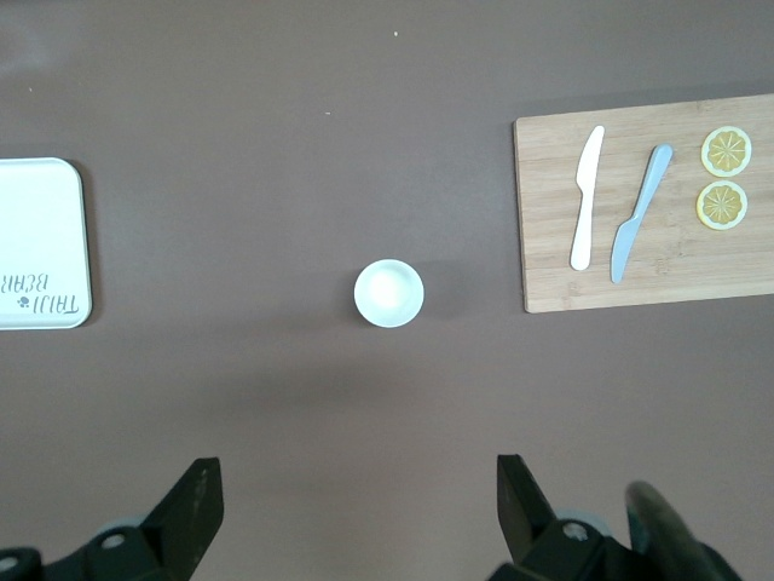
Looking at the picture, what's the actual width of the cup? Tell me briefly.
In reality, the cup is 8.0 centimetres wide.
